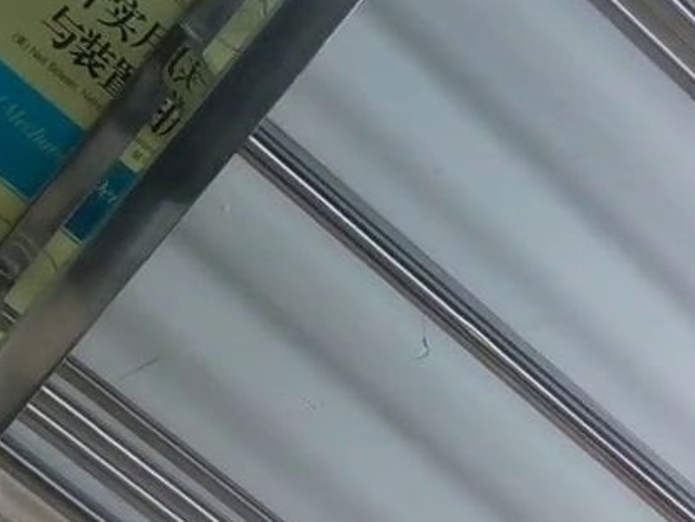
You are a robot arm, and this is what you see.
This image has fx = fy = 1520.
Q1. please estimate depth for the spot at pixel column 63, row 214
A1. approx. 77.4 cm

Q2. Quick one: depth of the spot at pixel column 544, row 162?
A2. approx. 84.7 cm

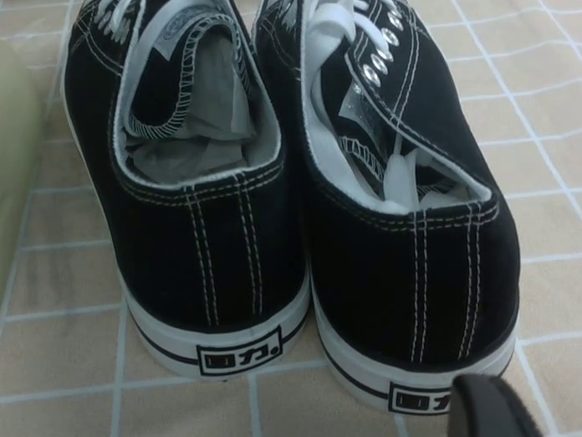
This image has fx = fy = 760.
Q3. please estimate depth for the spot at pixel column 66, row 385
A3. approx. 28.4 cm

Q4. Quick one: depth of the spot at pixel column 351, row 278?
A4. approx. 23.2 cm

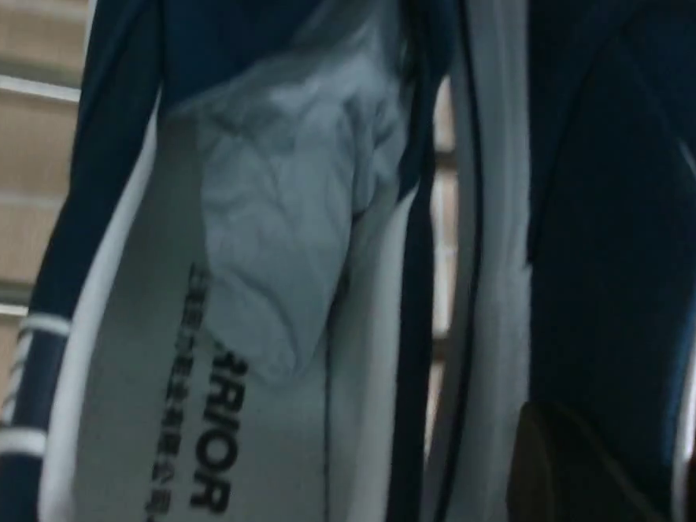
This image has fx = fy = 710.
Q5. please estimate depth for the spot at pixel column 565, row 483
A5. approx. 9.2 cm

Q6. Quick one: depth of the spot at pixel column 33, row 220?
A6. approx. 26.9 cm

